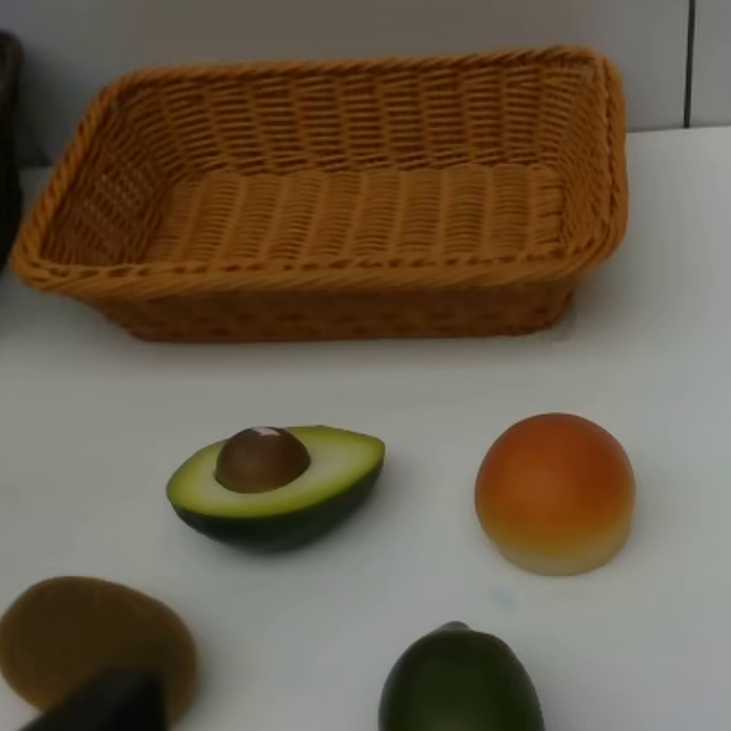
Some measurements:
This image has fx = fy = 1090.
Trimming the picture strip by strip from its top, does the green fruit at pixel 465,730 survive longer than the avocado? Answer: yes
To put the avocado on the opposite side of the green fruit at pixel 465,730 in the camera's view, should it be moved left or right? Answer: right
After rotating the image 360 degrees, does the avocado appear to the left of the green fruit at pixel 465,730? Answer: yes
